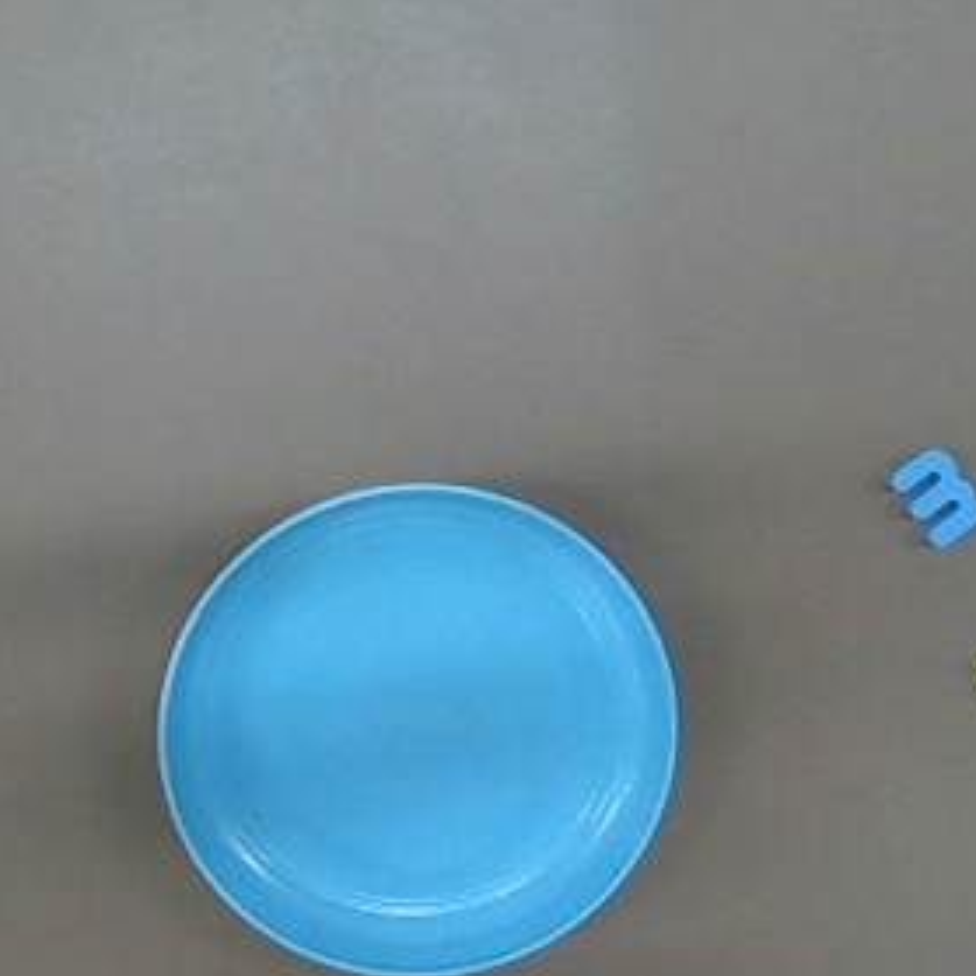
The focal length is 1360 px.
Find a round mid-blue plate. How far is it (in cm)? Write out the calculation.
Pixel: (421, 690)
Opposite edges: (164, 763), (674, 699)
Size in pixels = √((674 − 164)² + (763 − 699)²) = 514 px
Real size ≈ 19.5 cm
Depth = focal length × real size / size in pixels = 1360 × 19.5 / 514 = 51.6 cm
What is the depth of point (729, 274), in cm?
51.0
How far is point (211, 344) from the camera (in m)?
0.511
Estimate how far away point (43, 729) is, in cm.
53.5
